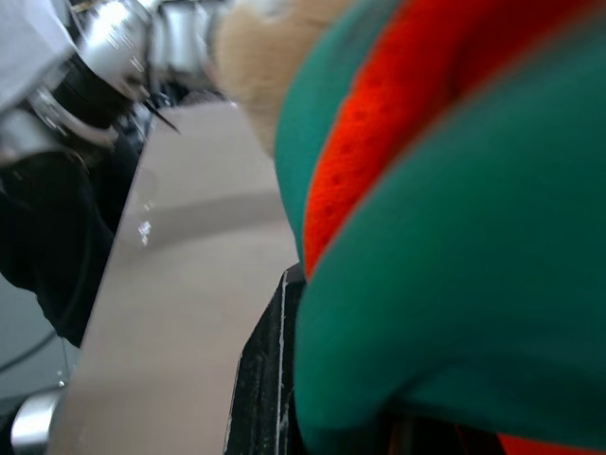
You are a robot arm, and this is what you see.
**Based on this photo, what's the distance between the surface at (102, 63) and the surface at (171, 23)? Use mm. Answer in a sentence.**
It comes to 62 mm.

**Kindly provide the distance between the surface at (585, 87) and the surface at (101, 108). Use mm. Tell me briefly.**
About 333 mm apart.

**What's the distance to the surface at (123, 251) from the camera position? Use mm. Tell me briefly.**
Looks like 366 mm.

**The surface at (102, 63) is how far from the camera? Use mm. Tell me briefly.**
Close to 284 mm.

